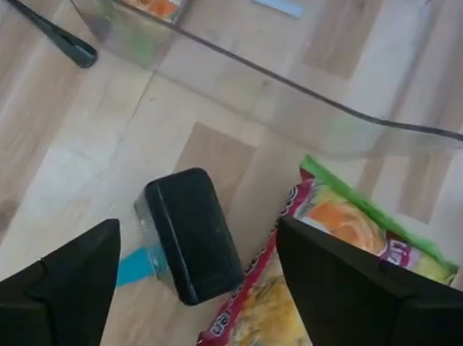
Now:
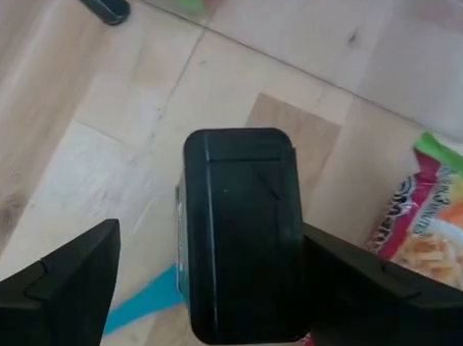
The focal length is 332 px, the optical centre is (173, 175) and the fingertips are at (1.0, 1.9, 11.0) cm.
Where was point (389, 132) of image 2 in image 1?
[289, 152]
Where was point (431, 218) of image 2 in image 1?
[303, 217]
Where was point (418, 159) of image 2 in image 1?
[301, 174]
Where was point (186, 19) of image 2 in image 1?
[140, 65]
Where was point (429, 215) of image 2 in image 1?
[302, 214]
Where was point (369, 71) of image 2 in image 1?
[277, 110]
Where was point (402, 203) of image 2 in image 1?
[288, 205]
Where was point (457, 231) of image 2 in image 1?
[318, 225]
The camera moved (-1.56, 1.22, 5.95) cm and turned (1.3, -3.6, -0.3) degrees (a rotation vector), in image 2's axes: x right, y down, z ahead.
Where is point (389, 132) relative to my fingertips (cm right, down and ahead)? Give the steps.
Match in image 1: (289, 152)
Lens distortion: small
With the camera's turn undone = (289, 152) rotated by (-1.3, 3.6, 0.3) degrees = (313, 160)
Shift in x = 313 - 389 = -76 px
Pixels from centre = 313 - 173 = 140 px
Depth = (focal length * move right - pixels from centre * move ahead) / shift = (332 * (-1.56) - 140 * 5.95) / (-76) = (-517.92 - 833) / (-76) = -1350.92 / (-76) = 17.8 cm
Right of the camera: about 11.7 cm
Down from the camera: about -2.4 cm
From the fingertips = (right, down, depth) - fingertips = (11.7, -2.4, 17.8) - (1.0, 1.9, 11.0) = (10.7, -4.3, 6.8) cm
Would closing now pinch that exact spot? no
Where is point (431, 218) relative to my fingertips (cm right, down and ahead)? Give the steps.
Match in image 1: (303, 217)
Lens distortion: small
With the camera's turn undone = (303, 217) rotated by (-1.3, 3.6, 0.3) degrees = (328, 227)
Shift in x = 328 - 431 = -103 px
Pixels from centre = 328 - 173 = 155 px
Depth = (focal length * move right - pixels from centre * move ahead) / shift = (332 * (-1.56) - 155 * 5.95) / (-103) = (-517.92 - 922.25) / (-103) = -1440.17 / (-103) = 14.0 cm
Right of the camera = (x - centre x) * depth / focal length = (431 - 173) * 14.0 / 332 = 10.9 cm
Down from the camera = (y - centre y) * depth / focal length = (218 - 175) * 14.0 / 332 = 1.8 cm
From the fingertips = (right, down, depth) - fingertips = (10.9, 1.8, 14.0) - (1.0, 1.9, 11.0) = (9.9, -0.1, 3.0) cm
Would closing now pinch that exact spot? no
